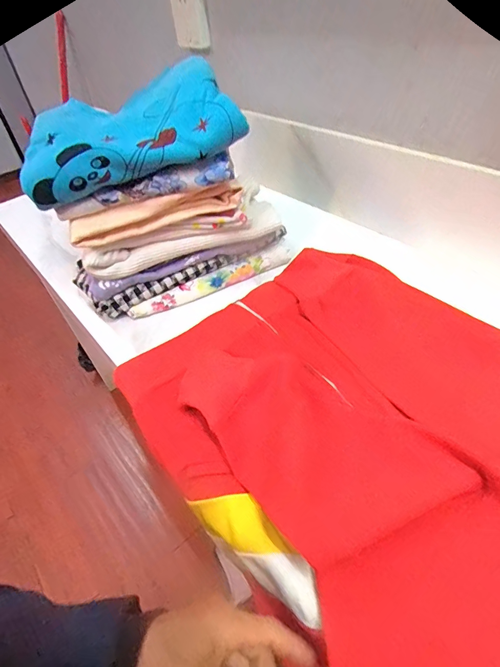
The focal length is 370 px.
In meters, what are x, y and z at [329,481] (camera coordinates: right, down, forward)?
(0.072, 0.134, 0.336)

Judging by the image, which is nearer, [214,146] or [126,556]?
[214,146]

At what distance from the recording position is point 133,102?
1.533 ft

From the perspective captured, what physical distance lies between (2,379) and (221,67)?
1147 millimetres

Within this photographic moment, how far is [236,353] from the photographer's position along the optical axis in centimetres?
45.4

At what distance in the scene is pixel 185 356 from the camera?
1.527ft

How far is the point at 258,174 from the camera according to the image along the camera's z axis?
2.400 ft

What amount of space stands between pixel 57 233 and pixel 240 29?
487 mm

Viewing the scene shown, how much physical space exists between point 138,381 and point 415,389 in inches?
13.36

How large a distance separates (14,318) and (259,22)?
99.8cm

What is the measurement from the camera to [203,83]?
0.427m

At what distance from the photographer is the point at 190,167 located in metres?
0.435

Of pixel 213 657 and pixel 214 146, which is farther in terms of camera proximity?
pixel 214 146

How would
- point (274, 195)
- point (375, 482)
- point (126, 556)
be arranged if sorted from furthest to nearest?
point (126, 556) > point (274, 195) > point (375, 482)

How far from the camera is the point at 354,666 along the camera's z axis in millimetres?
267

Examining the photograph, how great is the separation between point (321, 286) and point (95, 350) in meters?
0.961

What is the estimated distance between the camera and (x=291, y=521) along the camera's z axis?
1.060 ft

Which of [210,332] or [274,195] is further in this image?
[274,195]

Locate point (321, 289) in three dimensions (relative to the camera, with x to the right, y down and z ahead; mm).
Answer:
(101, -62, 521)

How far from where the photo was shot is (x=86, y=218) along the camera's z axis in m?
0.466

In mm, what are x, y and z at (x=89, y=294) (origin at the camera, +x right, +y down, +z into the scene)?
(-234, -57, 542)

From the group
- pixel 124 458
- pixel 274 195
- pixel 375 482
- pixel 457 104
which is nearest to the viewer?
pixel 375 482

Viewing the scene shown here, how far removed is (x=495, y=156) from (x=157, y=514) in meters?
1.103
